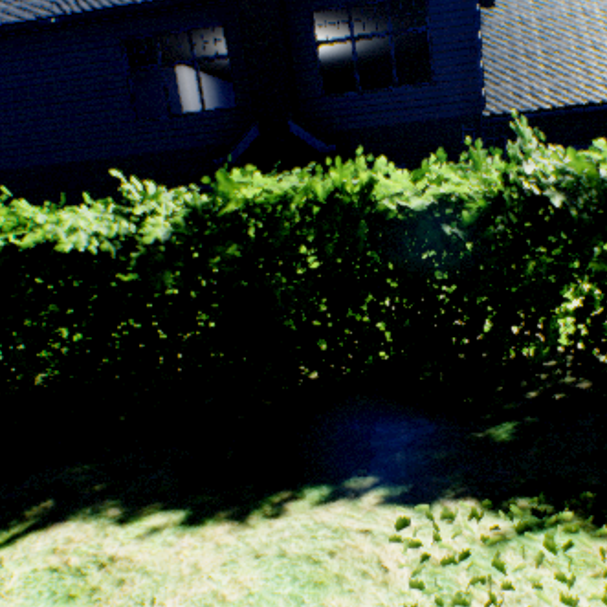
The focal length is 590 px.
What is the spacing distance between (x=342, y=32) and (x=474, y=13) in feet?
18.9

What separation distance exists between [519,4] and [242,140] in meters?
8.95

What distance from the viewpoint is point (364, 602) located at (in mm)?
3083

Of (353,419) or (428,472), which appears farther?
(353,419)

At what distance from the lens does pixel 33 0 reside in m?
17.5

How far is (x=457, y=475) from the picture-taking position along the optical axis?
4.17 meters

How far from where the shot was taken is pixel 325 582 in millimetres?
3259

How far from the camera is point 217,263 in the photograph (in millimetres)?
5988

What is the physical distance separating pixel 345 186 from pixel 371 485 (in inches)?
105

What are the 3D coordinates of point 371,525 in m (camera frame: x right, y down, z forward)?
(0.46, 1.45, 3.73)

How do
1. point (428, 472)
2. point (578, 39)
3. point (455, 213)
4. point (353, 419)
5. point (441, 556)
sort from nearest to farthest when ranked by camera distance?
1. point (441, 556)
2. point (428, 472)
3. point (455, 213)
4. point (353, 419)
5. point (578, 39)

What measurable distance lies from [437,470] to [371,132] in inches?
465

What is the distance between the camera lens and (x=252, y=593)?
3.30 metres

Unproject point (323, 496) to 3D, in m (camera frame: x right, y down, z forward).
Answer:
(0.18, 1.40, 4.22)

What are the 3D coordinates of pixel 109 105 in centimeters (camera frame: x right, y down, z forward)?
(-480, -510, 1675)

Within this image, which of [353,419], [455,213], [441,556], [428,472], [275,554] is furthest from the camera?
[353,419]

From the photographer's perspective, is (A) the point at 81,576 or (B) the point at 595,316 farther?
(B) the point at 595,316

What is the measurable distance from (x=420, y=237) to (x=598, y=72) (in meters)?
11.4

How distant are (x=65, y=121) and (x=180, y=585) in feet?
52.7

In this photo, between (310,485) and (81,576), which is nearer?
(81,576)

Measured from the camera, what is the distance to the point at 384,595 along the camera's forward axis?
3.13m

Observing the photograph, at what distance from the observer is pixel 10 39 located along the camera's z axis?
17.2 m

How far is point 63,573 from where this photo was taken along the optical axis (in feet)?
12.8
